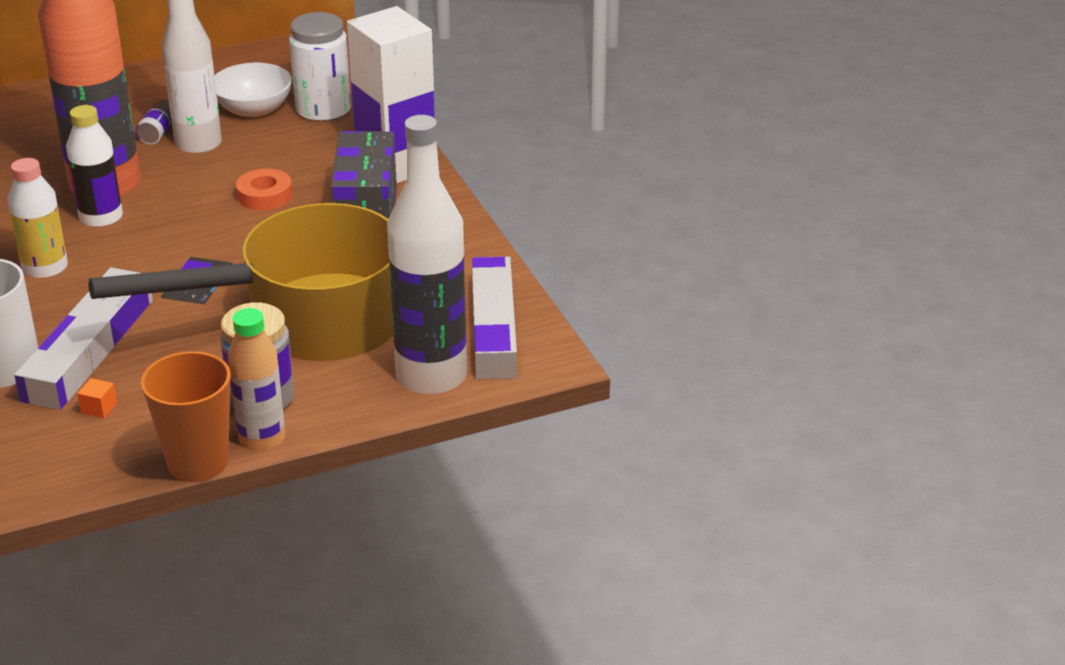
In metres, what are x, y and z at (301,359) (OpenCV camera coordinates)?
(-0.248, 0.029, 1.895)

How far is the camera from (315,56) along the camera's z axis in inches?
88.78

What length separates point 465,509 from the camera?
8.857 ft

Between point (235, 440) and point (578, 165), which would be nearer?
point (235, 440)

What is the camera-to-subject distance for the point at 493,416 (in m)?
1.834

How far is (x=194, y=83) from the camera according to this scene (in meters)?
2.196

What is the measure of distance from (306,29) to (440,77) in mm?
1600

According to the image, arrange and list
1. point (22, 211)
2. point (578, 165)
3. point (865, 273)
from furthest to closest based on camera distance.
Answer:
point (578, 165) → point (865, 273) → point (22, 211)

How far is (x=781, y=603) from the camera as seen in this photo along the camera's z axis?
2536mm

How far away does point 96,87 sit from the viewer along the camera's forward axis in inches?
81.73

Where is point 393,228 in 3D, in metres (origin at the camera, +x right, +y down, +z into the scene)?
(-0.137, -0.103, 1.749)

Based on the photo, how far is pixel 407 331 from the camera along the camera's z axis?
1806 millimetres

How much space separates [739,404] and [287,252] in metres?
1.131

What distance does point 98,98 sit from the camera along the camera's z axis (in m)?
2.085

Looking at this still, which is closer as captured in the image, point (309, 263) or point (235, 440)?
point (235, 440)

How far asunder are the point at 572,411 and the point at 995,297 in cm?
83.0

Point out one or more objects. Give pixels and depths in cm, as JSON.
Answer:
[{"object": "jar", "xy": [319, 66], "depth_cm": 226.4}, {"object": "cup", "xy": [193, 423], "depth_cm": 167.8}]

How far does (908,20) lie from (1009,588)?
6.130ft
